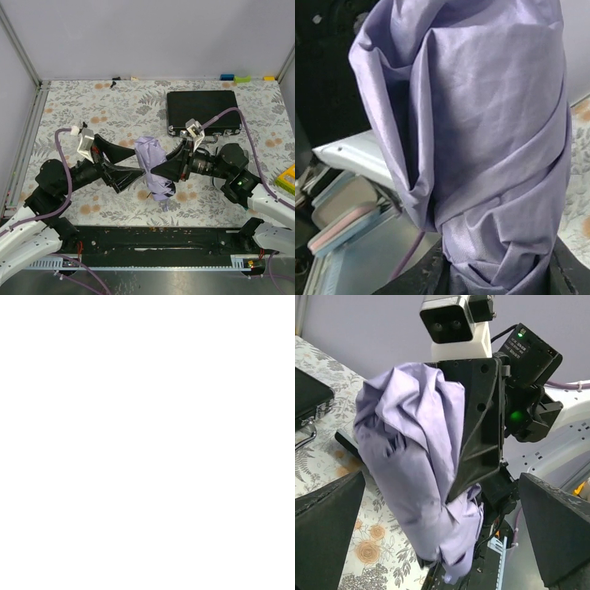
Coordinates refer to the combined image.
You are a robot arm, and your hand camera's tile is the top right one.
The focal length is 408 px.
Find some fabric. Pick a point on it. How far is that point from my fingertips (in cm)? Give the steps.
Where the fingertips would meet: at (499, 238), depth: about 14.9 cm
Fabric: at (480, 117), depth: about 9.0 cm
Ahead = object depth - fingertip depth = 9.0 - 14.9 = -5.9 cm
Right of the fingertips: about -0.4 cm
Down from the fingertips: about -3.4 cm
Straight-line distance = sqrt(ahead^2 + right^2 + down^2) = sqrt((-5.9)^2 + (-0.4)^2 + (-3.4)^2) = 6.8 cm
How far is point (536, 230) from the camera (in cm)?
9.9
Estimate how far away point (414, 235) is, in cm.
75.3
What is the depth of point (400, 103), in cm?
9.1
